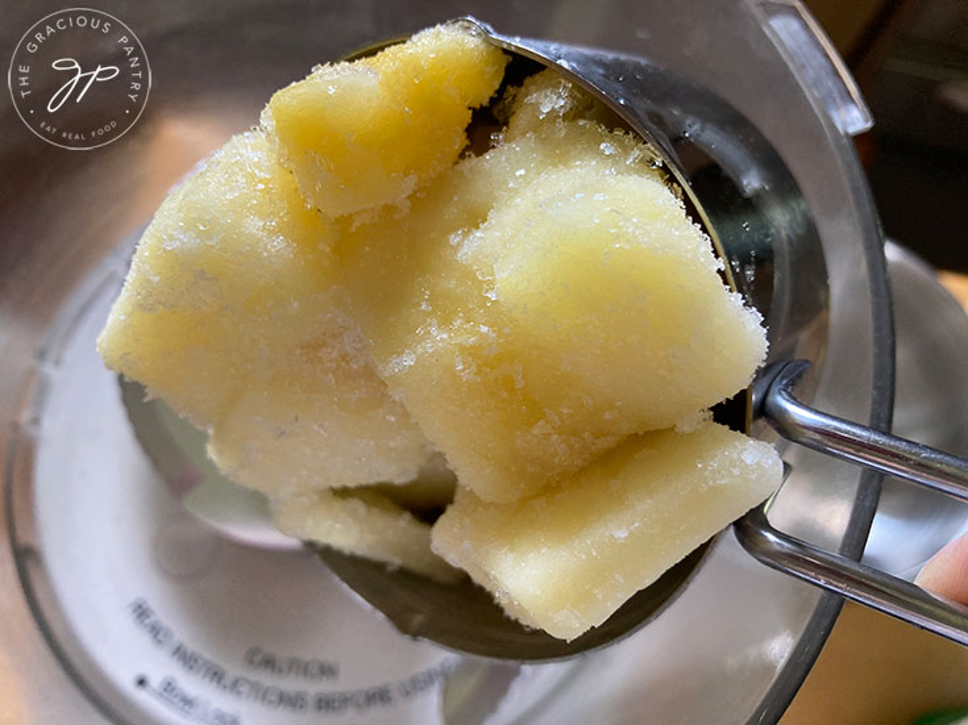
<question>Quick check: width of the frozen pineapple chunk near <547, 307>?</question>
<answer>approximately 3.6 centimeters</answer>
<question>Depth reading at the frozen pineapple chunk near <547, 307>?</question>
<answer>approximately 11.3 centimeters</answer>
